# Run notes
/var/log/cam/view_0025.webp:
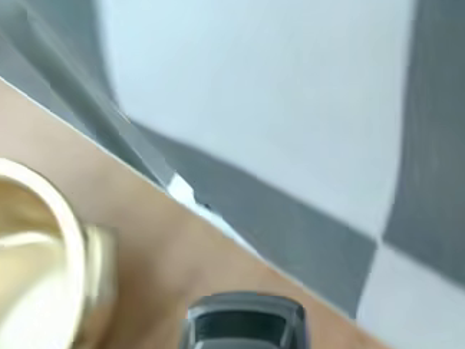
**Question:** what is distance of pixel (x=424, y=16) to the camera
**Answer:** Maybe 0.138 meters.

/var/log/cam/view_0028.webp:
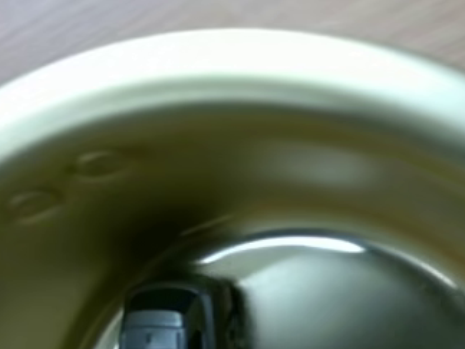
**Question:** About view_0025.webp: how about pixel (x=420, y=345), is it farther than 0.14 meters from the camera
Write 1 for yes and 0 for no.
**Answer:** 1

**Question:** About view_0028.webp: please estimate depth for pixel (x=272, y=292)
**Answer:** That's 0.138 meters.

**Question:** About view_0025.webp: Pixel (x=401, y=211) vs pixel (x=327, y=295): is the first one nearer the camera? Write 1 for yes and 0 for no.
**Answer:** 1

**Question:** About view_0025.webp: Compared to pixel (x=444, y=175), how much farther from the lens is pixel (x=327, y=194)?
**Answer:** Roughly 0.072 meters.

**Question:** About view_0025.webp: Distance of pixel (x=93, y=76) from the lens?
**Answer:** 0.344 meters from the camera.

